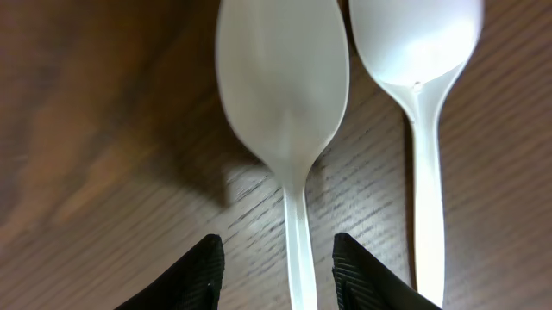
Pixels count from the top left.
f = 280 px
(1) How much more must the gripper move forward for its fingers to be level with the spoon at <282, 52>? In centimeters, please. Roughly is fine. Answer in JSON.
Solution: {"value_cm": 2}
